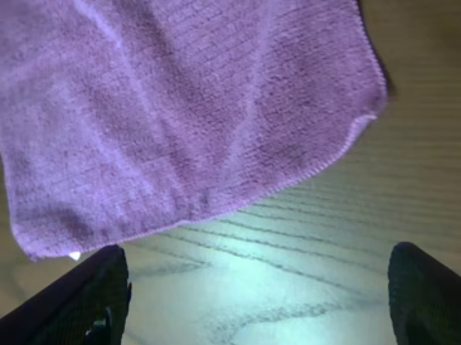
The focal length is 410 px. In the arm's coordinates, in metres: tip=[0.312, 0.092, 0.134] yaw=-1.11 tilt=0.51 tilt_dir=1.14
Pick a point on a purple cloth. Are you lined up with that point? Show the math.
Purple cloth: at (158, 18)
Going straight down, the gripper lands at: (339, 177)
Offset right in the picture ~ -0.116 m
Offset up in the picture ~ 0.097 m
Picture right, in the arm's axes = (cos(yaw), sin(yaw)) = (cos(-1.11), sin(-1.11)) = (0.445, -0.896)
Picture up, in the arm's axes = (-sin(yaw), cos(yaw)) = (0.896, 0.445)
Move = offset right * picture right + offset up * picture up = -0.116 * (0.445, -0.896) + 0.097 * (0.896, 0.445) = (0.035, 0.147) m
Target = tip + move = (0.312, 0.092) + (0.035, 0.147) = (0.347, 0.239) m
Length of the move = sqrt(0.035**2 + 0.147**2) = 0.151 m
Lined up (within 0.02 m)? 0.151 >= 0.02, so no
